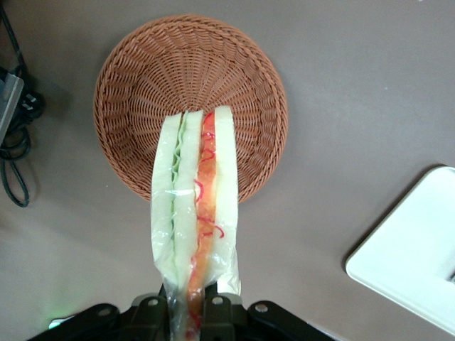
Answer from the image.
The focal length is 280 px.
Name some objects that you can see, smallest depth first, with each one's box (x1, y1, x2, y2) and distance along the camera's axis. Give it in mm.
1. brown wicker basket: [94, 15, 288, 201], 421 mm
2. white plastic tray: [346, 167, 455, 335], 521 mm

